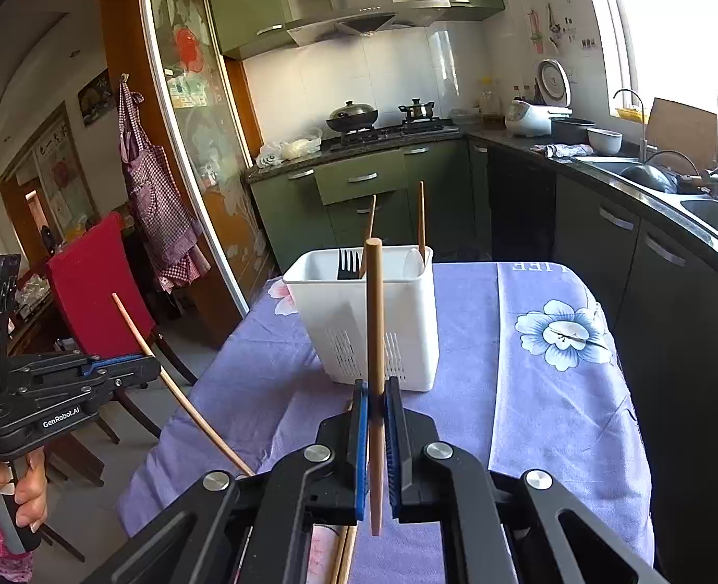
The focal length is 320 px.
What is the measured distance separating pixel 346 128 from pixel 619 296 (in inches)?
66.25

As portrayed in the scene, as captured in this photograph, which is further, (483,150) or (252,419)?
(483,150)

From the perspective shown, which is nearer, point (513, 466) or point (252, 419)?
point (513, 466)

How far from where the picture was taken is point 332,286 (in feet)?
0.969

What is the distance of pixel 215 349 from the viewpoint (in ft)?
5.733

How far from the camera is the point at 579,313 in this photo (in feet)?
1.260

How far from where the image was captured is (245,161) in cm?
178.9

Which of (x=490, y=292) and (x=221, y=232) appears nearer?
(x=490, y=292)

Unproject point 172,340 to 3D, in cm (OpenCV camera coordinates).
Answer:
(-130.3, 31.7, 195.8)

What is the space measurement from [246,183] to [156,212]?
2.431ft

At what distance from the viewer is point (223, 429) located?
0.364m

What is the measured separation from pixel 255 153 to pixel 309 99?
0.530 metres

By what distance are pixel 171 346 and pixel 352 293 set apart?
6.839 feet

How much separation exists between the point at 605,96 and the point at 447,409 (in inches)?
62.88

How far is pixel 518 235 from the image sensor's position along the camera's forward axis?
4.256 ft

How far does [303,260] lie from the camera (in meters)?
0.351

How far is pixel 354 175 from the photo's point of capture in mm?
1618

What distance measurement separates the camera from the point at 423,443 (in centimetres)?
8.4

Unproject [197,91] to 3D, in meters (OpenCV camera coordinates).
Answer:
(-0.806, -1.013, 1.226)

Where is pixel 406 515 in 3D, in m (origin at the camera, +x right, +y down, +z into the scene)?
(0.011, 0.053, 0.063)

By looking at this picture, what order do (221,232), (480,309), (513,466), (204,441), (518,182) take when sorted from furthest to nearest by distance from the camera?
(221,232) > (518,182) > (480,309) > (204,441) > (513,466)

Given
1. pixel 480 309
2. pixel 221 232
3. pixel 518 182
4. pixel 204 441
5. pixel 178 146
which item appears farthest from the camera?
pixel 221 232

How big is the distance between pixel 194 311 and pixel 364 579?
2.348 meters
